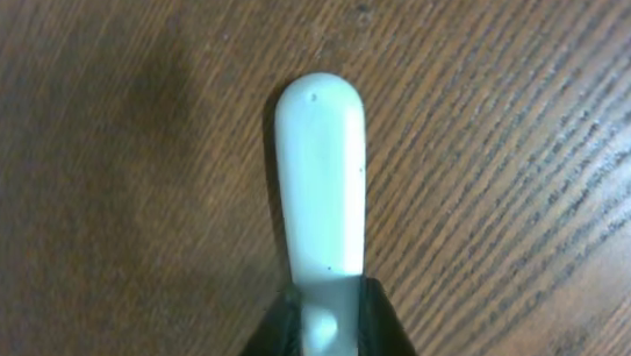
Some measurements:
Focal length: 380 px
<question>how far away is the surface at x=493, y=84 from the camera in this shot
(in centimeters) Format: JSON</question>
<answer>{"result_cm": 8.7}</answer>
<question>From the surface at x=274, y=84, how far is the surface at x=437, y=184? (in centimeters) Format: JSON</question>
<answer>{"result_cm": 4.7}</answer>
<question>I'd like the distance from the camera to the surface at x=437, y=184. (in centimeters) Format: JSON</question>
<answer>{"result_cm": 9.2}</answer>
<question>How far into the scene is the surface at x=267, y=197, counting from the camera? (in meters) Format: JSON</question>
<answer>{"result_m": 0.098}</answer>
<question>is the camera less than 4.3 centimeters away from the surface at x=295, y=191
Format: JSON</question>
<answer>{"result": false}</answer>
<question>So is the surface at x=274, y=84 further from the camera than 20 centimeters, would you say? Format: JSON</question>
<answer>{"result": false}</answer>
